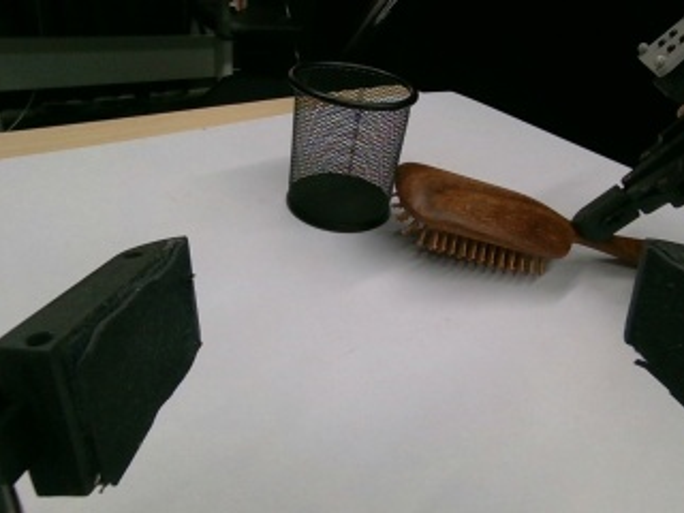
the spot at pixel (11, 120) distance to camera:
69.2 in
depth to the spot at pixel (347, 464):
8.0 in
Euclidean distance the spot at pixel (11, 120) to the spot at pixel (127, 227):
72.0 in
